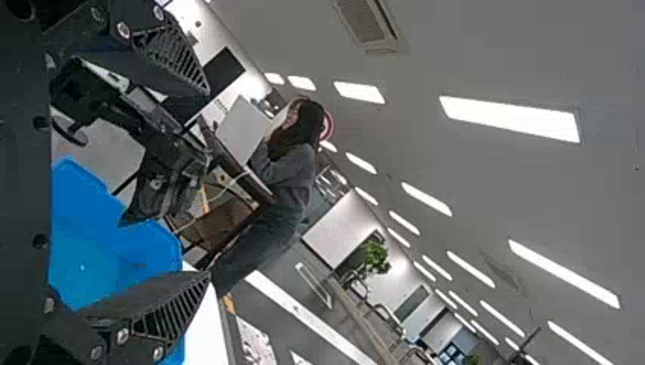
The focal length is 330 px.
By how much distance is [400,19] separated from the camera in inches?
113.42

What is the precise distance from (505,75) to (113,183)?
3.174 m

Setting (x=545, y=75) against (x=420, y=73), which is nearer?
(x=545, y=75)

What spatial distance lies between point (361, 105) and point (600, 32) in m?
3.302

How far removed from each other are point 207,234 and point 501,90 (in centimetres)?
238.2

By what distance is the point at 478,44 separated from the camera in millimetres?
2400

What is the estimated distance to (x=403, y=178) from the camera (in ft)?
18.312

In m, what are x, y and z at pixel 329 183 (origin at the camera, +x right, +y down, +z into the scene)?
(0.058, 0.051, 8.256)

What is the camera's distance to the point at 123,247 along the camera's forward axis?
57.9cm

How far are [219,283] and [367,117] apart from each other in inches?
145.54

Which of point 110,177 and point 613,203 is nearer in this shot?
point 613,203

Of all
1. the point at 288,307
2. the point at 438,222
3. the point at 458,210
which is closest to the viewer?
the point at 288,307

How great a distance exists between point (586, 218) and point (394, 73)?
87.88 inches

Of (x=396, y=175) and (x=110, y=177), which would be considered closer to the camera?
(x=110, y=177)

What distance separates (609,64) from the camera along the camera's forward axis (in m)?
1.781

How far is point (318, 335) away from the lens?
417.2 centimetres

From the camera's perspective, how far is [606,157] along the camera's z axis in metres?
2.205

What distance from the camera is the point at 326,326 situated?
474.9 cm

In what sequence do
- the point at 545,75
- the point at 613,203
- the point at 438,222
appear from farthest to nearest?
1. the point at 438,222
2. the point at 613,203
3. the point at 545,75

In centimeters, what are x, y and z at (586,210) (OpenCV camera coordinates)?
(215.0, 24.4, 271.1)

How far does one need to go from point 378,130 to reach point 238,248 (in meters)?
3.603

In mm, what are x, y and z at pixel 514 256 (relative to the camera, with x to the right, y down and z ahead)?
(2498, 999, 4361)

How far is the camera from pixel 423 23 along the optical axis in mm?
2706
